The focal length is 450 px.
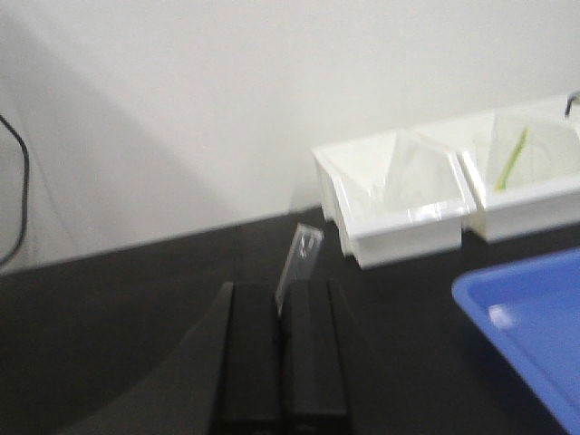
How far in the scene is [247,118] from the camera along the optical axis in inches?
29.66

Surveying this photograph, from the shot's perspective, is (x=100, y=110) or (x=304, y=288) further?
(x=100, y=110)

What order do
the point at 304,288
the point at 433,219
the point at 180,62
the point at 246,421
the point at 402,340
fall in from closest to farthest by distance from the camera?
1. the point at 246,421
2. the point at 304,288
3. the point at 402,340
4. the point at 433,219
5. the point at 180,62

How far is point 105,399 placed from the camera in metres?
0.420

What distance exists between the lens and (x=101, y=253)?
795mm

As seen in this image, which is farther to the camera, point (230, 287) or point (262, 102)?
point (262, 102)

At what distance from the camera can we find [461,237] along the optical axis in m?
0.574

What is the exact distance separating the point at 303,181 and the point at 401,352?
43.7 centimetres

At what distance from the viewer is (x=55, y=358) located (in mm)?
501

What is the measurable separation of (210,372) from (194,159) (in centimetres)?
71.5

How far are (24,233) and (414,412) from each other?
83.8 centimetres

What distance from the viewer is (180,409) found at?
0.065 m

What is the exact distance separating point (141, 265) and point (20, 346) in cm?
20.4

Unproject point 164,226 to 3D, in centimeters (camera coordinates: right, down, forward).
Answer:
(-21.5, 4.4, 80.0)

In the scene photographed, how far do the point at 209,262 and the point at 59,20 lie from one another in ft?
1.447

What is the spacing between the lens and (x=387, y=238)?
541 mm

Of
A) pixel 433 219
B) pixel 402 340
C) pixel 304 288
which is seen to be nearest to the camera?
pixel 304 288

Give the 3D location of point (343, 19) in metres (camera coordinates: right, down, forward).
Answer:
(0.095, -0.293, 0.717)

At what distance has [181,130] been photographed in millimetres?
751

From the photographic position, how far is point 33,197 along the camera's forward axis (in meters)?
0.765

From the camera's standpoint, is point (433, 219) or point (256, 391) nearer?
point (256, 391)

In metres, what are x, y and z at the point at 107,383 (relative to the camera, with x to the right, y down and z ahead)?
(-0.174, 0.179, 0.440)

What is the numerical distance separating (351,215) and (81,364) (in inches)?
13.38
